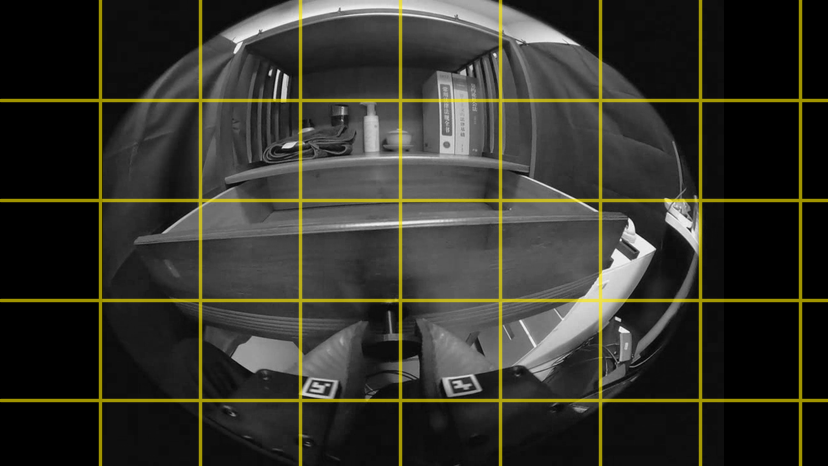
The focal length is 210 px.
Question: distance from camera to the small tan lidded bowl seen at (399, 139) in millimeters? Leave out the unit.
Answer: 525

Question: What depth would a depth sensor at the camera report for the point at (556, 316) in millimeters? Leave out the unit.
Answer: 390

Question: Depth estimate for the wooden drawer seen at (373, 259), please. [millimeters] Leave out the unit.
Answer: 119

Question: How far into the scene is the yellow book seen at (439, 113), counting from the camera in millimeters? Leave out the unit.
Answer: 439

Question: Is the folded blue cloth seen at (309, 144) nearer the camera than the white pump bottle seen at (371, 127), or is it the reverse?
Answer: folded blue cloth

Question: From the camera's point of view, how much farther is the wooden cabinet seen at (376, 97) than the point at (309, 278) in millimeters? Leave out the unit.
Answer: 401

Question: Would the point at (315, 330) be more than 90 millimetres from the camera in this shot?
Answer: Yep

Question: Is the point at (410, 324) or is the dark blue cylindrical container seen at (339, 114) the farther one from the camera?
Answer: dark blue cylindrical container seen at (339, 114)

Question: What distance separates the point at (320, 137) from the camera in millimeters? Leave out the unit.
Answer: 365

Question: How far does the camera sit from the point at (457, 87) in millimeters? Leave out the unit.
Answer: 408

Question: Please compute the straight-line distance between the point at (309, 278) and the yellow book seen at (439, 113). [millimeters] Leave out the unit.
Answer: 505

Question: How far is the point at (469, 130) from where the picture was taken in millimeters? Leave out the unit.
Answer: 466

